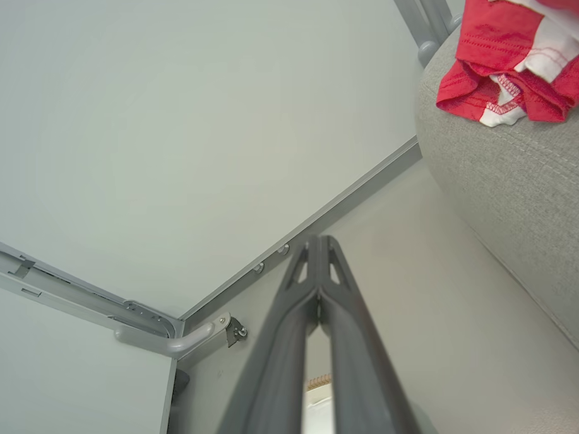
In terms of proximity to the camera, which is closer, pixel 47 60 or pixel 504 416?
pixel 504 416

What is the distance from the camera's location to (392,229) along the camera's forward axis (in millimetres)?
682

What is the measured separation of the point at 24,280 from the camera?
2.345 feet

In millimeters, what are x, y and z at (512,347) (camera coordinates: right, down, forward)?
(313, 184, 408)

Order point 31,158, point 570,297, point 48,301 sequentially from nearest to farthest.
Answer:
1. point 570,297
2. point 31,158
3. point 48,301

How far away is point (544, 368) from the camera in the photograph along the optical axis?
1.217 feet

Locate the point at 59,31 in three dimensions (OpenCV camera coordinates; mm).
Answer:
(-368, -296, 497)

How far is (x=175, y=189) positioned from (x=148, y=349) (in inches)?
16.69

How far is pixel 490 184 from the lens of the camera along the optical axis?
0.252 m

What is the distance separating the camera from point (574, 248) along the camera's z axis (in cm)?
18.3

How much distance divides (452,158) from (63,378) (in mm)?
797

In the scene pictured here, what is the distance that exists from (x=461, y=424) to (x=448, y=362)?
0.269 feet

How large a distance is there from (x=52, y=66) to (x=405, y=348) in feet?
2.500

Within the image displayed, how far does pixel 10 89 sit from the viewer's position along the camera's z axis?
53.4cm

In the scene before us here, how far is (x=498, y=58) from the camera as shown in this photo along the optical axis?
0.692 ft

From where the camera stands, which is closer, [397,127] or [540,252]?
[540,252]

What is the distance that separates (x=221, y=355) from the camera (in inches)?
33.15

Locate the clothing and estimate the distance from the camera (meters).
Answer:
(504,66), 0.209 meters
